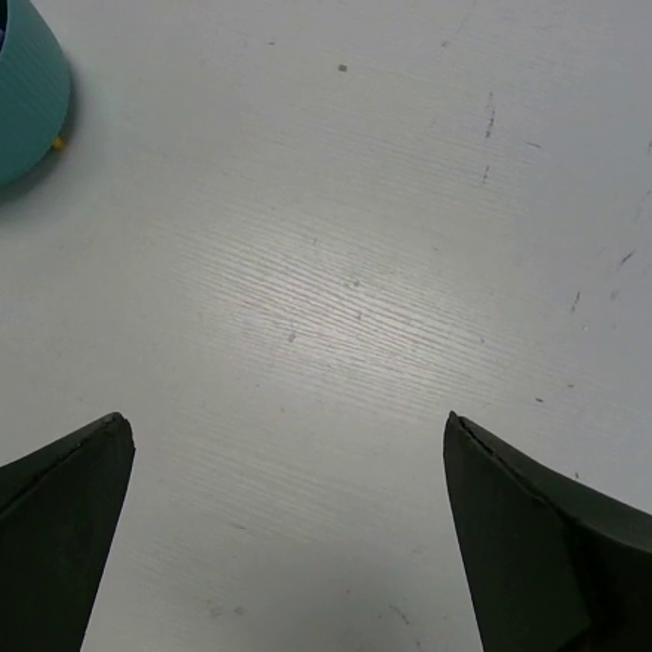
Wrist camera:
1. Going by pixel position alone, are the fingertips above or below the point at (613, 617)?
Above
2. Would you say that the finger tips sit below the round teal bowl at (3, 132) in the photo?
Yes
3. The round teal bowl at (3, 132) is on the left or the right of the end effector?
Left
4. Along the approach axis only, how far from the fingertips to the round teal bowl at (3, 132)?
Approximately 26.0 centimeters
